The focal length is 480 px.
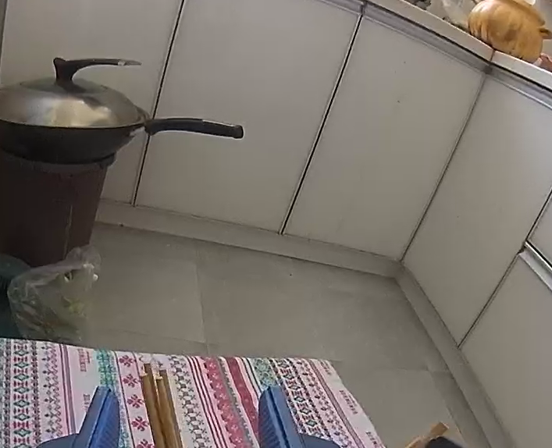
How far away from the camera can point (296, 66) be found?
108.5cm

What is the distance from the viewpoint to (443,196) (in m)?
1.308

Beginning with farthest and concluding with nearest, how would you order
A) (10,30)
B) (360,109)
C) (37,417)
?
(360,109)
(10,30)
(37,417)

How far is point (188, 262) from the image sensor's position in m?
1.194

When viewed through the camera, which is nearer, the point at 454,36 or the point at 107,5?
the point at 107,5

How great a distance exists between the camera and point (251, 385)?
52.7 centimetres

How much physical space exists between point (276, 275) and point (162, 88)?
22.43 inches

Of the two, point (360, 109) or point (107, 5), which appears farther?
point (360, 109)

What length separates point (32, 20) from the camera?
88.6cm

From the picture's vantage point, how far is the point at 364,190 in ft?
4.239

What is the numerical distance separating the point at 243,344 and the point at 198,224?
14.91 inches

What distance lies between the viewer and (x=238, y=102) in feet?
3.609

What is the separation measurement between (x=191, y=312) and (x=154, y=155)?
385 millimetres

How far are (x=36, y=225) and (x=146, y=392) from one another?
736mm

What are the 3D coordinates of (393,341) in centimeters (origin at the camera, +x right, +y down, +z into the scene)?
(31.3, 29.7, 121.0)

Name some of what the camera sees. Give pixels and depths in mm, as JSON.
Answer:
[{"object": "lid", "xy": [67, 110], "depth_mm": 757}, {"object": "patterned tablecloth", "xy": [5, 445], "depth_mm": 346}]

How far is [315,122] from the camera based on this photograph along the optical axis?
1.167 metres

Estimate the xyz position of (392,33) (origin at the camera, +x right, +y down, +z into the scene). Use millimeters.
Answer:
(294, -465, 1089)
